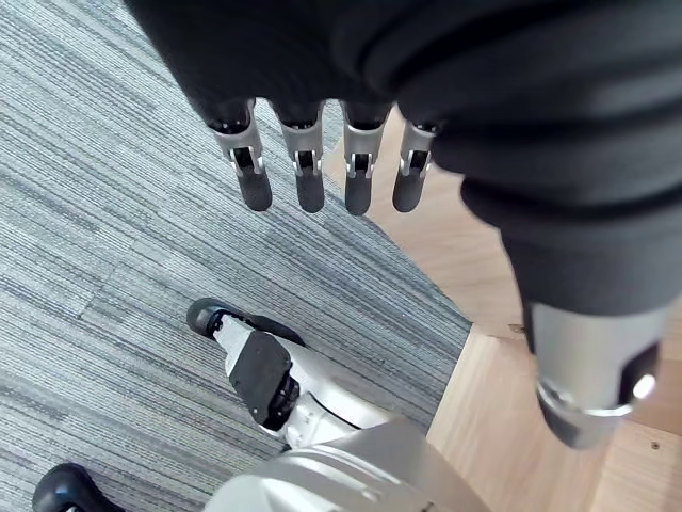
Where along the depth axis is the carpet near (95, 213), counting from the camera? A rough figure will do.
0.48m

Can you estimate how far the carpet near (95, 213) is from the surface at (62, 118)? A rough figure will do.
0.15m

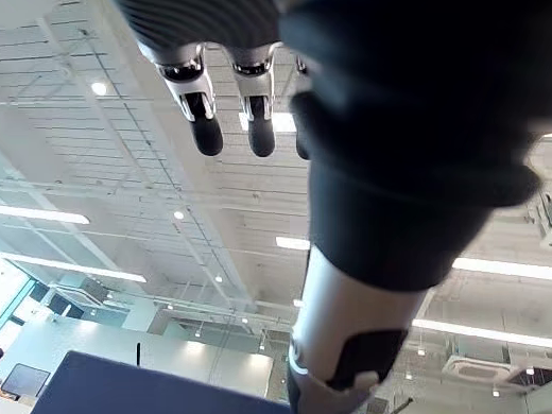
Where along the depth axis is the surface at (242, 398), counting from the camera? A rough figure will do.
0.15m

Can you estimate how far the surface at (383, 345) is from the surface at (255, 97)? A rough figure will do.
0.12m

